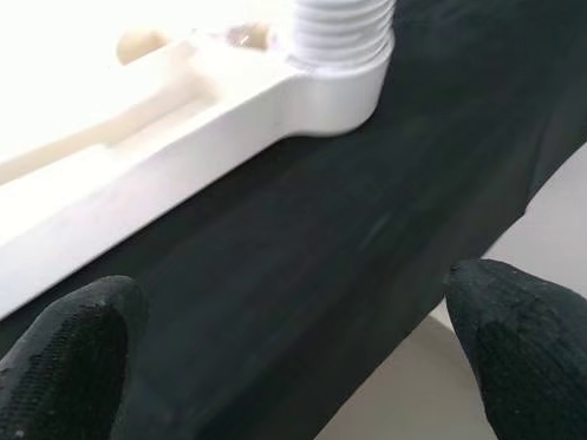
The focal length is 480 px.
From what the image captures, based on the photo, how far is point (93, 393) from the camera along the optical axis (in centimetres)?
7.2

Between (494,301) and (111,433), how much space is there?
70 mm

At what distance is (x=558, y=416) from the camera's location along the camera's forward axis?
0.222 ft

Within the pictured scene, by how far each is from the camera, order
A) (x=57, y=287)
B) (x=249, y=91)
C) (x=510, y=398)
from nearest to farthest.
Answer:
(x=510, y=398) < (x=57, y=287) < (x=249, y=91)

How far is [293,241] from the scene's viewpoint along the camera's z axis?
0.682ft

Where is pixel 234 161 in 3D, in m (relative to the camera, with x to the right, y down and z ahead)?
(-0.027, -0.027, 0.226)

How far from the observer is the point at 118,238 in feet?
0.64

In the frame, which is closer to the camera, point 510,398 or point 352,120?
point 510,398

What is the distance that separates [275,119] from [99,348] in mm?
173

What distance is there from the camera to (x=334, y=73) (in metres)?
0.22

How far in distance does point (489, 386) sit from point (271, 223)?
138mm

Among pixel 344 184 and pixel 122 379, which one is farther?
pixel 344 184

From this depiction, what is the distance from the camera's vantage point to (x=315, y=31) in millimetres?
214

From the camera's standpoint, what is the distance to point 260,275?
0.641ft

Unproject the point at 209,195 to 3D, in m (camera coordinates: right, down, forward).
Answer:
(-0.038, -0.011, 0.219)

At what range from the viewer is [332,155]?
24.0 centimetres

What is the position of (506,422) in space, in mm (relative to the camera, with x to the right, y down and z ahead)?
(35, 33, 80)

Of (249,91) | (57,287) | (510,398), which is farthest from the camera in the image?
(249,91)

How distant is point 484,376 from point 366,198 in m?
0.14

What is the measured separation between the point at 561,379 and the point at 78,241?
16.6 cm

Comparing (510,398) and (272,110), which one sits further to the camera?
(272,110)

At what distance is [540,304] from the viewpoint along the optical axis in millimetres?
79
